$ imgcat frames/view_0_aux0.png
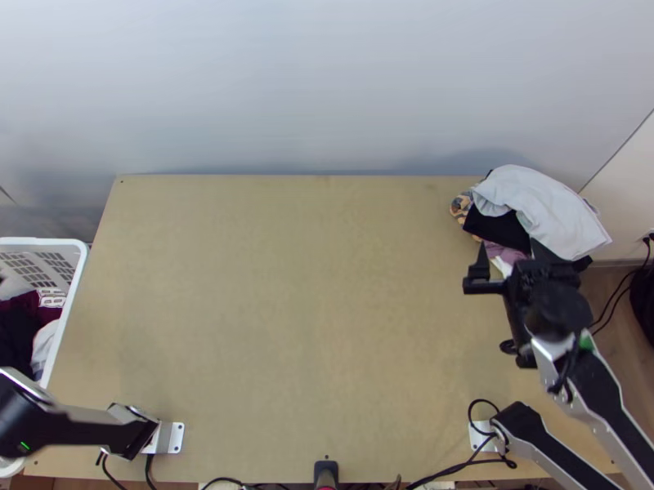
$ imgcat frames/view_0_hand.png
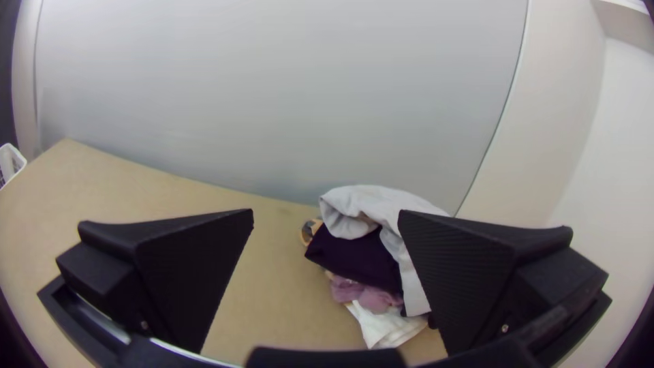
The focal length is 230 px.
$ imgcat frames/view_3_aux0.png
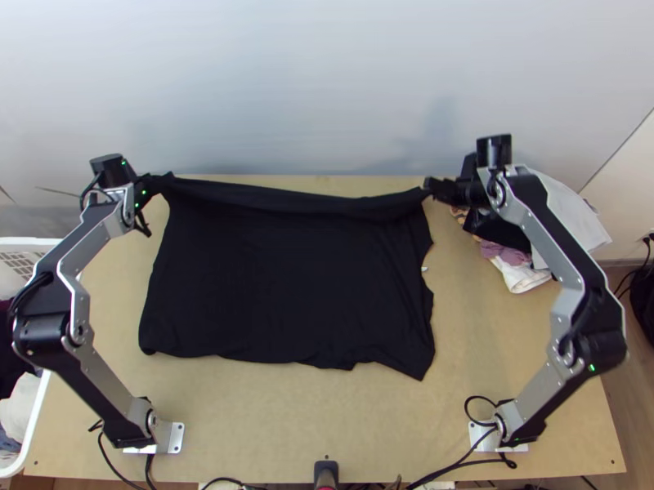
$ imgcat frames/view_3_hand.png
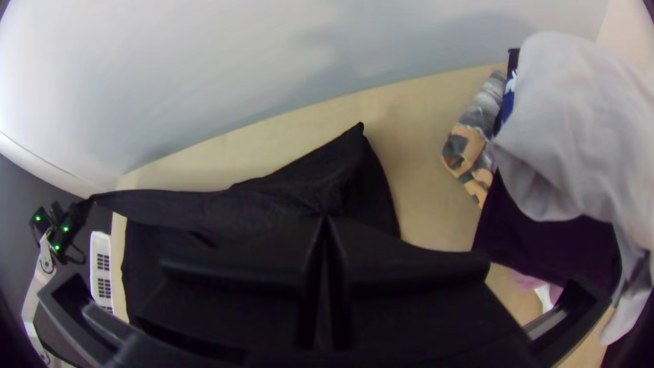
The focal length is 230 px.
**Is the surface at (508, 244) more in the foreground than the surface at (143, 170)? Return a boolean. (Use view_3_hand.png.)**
True

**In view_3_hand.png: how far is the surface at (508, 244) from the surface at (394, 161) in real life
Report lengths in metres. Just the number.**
0.165

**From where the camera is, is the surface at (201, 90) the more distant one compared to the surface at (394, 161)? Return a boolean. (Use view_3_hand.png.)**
True

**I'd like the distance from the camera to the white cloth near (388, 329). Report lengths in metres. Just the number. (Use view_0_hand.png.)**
0.254

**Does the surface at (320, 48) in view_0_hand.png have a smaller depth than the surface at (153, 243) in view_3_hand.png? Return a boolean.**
False

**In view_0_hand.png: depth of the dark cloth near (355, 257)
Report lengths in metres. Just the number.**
0.315

